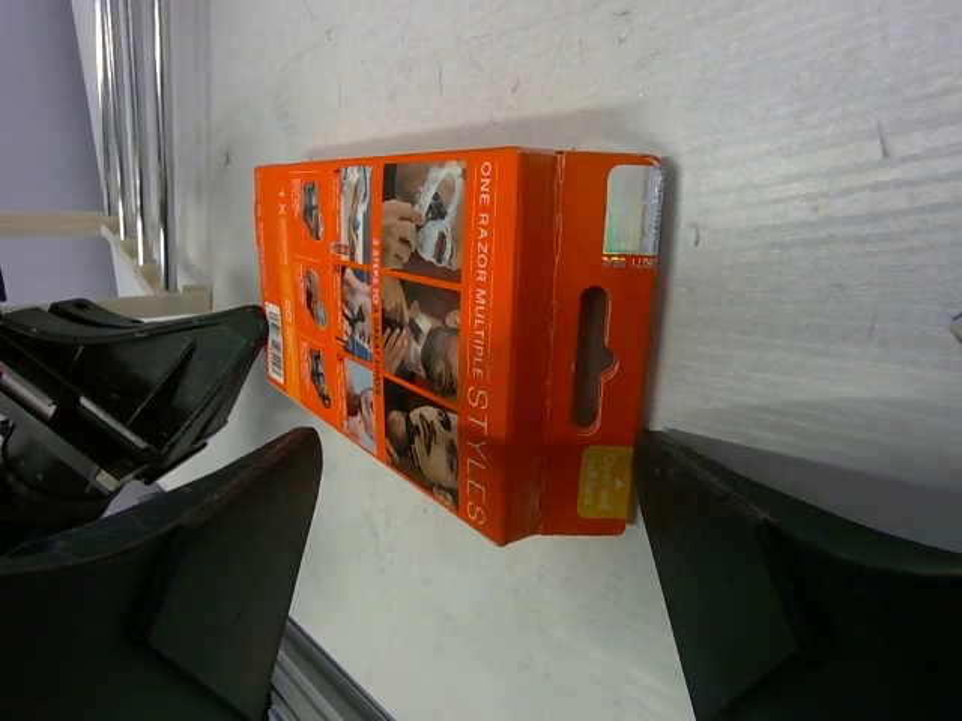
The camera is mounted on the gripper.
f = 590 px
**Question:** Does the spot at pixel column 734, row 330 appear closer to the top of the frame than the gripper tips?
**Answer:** Yes.

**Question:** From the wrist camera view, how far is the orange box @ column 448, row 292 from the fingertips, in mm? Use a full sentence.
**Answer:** The distance separating the orange box @ column 448, row 292 from the fingertips is 36mm.

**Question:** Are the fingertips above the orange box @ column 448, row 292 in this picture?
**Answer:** No.

